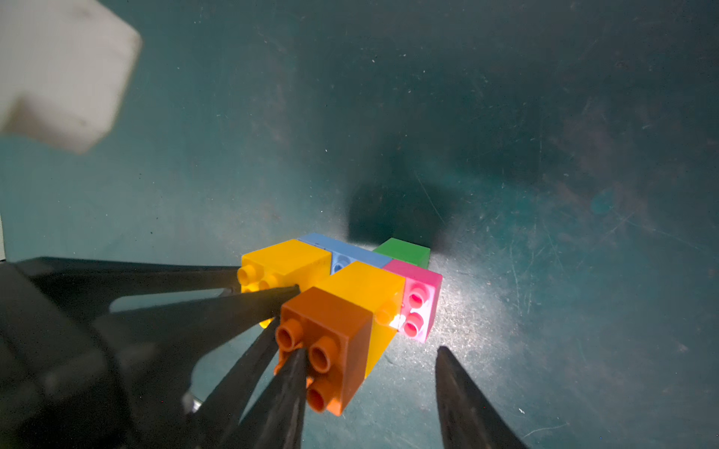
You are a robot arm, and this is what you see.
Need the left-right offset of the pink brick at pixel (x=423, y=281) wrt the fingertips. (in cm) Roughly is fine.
Right 3 cm
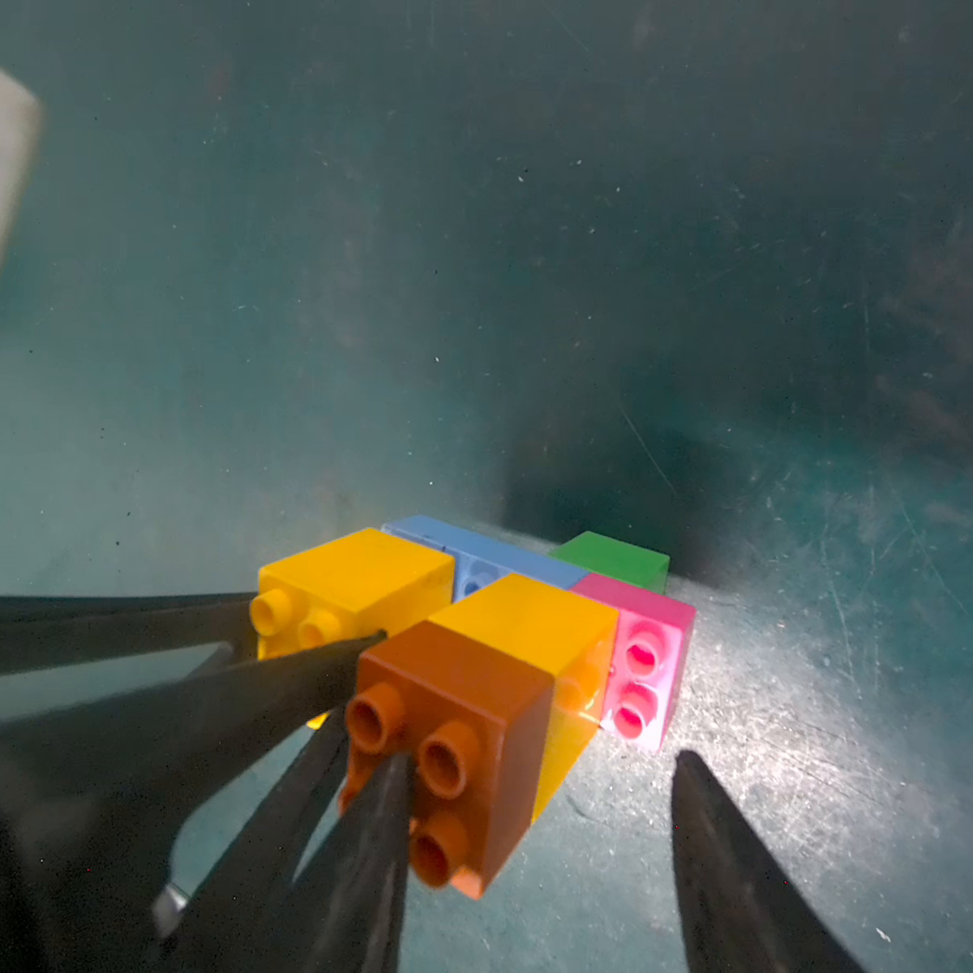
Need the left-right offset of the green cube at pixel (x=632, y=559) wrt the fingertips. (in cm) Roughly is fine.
Right 3 cm
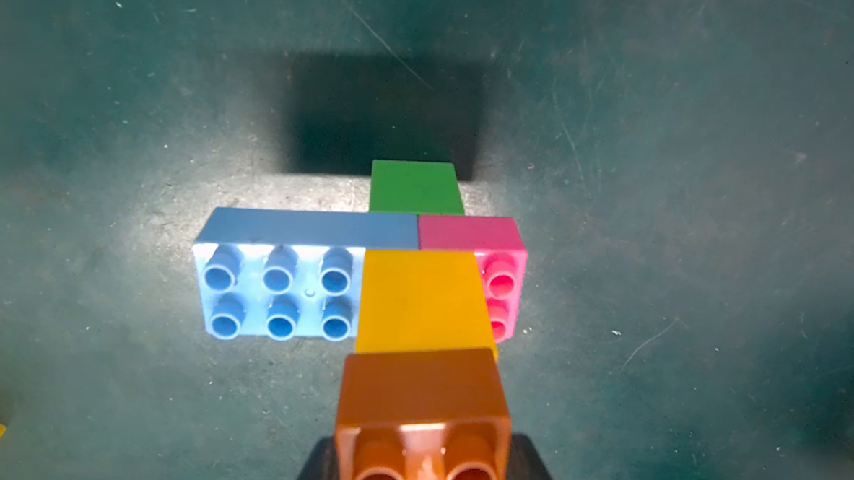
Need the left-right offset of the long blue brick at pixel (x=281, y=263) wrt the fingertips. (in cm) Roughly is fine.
Left 4 cm
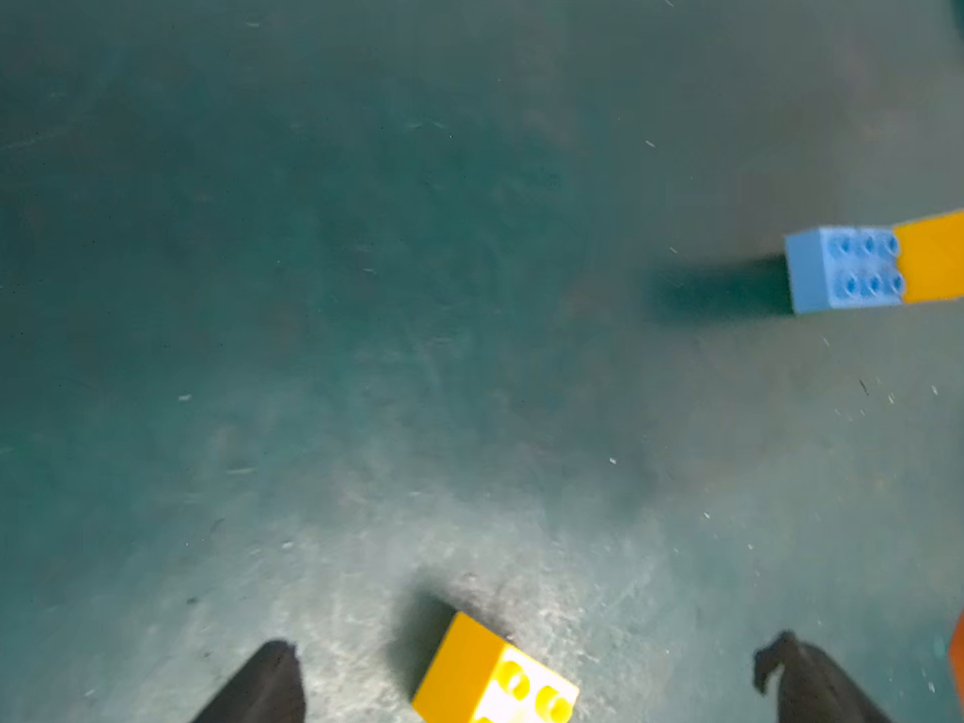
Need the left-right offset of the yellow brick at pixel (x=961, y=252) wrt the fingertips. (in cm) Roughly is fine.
Right 17 cm
